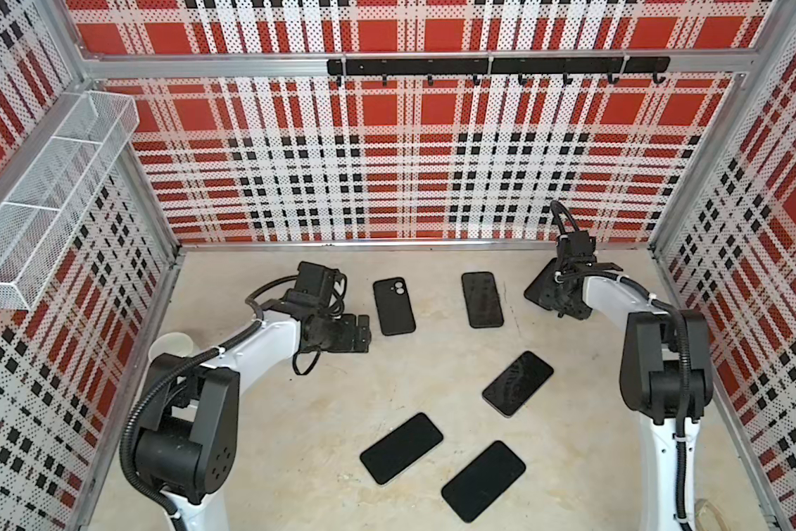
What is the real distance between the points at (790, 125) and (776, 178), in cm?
8.8
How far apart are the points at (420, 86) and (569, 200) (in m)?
0.46
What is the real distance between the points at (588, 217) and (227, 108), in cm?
83.5
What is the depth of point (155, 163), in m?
1.09
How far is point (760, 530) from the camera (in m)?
0.83
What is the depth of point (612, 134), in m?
1.06
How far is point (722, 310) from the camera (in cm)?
105.0
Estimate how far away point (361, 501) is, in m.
0.86
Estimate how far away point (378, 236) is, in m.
1.27
